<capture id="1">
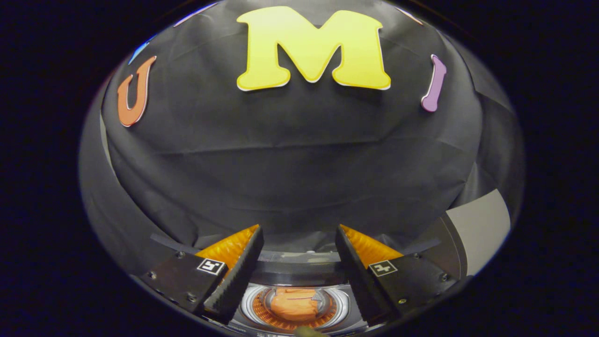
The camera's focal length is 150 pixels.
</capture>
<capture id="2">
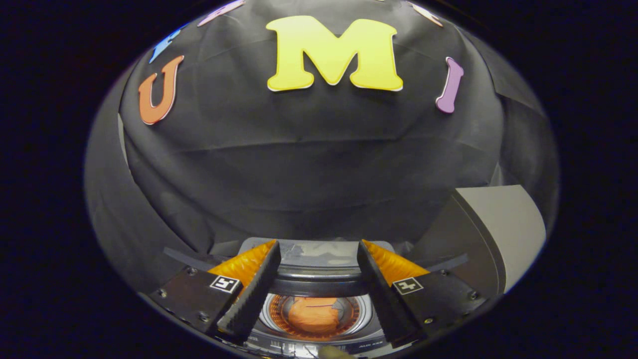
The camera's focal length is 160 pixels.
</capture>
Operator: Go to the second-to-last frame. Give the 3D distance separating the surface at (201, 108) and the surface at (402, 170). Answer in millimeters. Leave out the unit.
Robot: 716
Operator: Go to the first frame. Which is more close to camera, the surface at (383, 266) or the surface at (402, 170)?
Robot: surface at (383, 266)
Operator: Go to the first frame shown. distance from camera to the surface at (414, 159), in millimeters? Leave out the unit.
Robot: 488
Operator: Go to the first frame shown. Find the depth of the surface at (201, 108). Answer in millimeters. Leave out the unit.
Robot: 276
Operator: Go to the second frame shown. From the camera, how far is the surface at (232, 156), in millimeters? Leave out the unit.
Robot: 449
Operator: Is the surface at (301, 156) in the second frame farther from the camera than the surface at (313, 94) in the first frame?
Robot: Yes
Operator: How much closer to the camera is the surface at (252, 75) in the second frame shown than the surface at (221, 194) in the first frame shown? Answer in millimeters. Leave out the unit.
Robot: 204
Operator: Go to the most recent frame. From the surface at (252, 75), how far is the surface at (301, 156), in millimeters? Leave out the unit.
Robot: 314
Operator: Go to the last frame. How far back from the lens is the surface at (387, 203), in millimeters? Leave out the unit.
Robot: 682
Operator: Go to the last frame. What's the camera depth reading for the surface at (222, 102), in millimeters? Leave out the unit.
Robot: 324
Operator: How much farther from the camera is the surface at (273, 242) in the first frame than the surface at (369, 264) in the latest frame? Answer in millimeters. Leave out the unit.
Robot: 688
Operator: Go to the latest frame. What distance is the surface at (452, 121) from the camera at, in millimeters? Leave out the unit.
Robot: 419
